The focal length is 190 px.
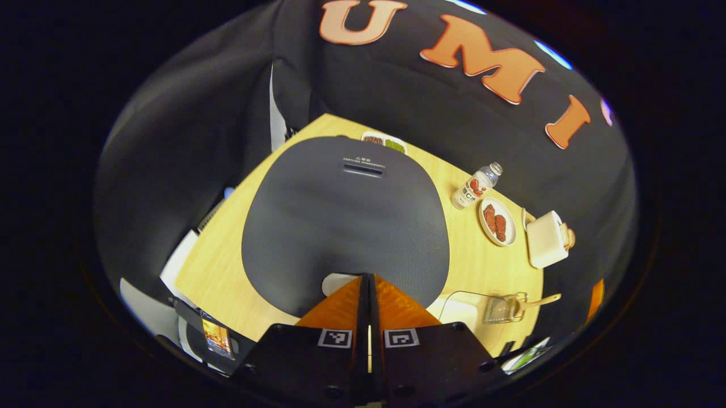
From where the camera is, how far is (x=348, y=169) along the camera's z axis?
19.9cm

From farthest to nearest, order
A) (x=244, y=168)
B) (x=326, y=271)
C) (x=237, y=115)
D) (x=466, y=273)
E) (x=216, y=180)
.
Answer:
1. (x=244, y=168)
2. (x=216, y=180)
3. (x=237, y=115)
4. (x=466, y=273)
5. (x=326, y=271)

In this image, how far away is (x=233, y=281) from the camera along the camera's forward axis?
256mm

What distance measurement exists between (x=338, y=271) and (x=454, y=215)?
0.457m

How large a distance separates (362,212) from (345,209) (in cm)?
1.6

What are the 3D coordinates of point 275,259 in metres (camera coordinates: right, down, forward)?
(-0.067, 0.047, 0.121)

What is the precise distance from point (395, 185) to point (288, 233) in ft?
0.425

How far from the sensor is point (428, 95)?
0.474 m

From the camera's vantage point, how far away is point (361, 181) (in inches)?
7.60

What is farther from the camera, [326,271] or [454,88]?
[454,88]

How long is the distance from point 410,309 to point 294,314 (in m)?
0.079

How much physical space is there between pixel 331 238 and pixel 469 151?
2.161 ft

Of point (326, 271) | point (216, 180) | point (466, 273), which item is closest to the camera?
point (326, 271)

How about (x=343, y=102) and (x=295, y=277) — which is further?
(x=343, y=102)

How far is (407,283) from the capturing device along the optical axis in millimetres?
138

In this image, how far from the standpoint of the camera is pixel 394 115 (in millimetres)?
602

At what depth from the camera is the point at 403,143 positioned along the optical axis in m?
0.628

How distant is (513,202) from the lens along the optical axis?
640 millimetres

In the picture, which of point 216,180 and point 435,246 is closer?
point 435,246

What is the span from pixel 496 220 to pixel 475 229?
0.129 metres

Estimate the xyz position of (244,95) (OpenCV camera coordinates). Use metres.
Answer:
(-0.523, -0.547, 0.517)

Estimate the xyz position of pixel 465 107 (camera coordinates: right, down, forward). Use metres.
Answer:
(0.335, -0.364, 0.443)

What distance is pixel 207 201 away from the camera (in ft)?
2.200
